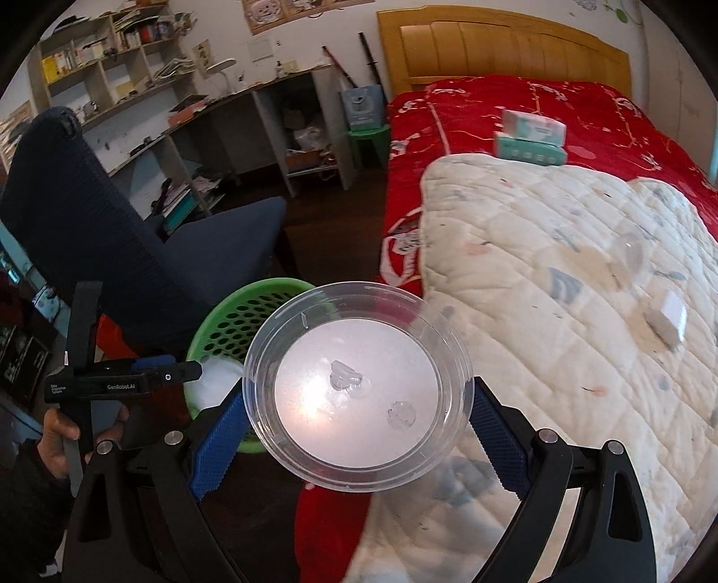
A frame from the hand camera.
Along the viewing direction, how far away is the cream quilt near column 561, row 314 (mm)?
195 mm

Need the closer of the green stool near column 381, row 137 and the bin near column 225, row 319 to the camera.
the bin

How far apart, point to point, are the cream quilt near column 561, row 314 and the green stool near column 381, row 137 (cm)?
160.2 cm

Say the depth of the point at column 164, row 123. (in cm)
135.3 cm

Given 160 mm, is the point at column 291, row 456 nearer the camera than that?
yes

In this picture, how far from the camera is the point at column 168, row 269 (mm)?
338 mm

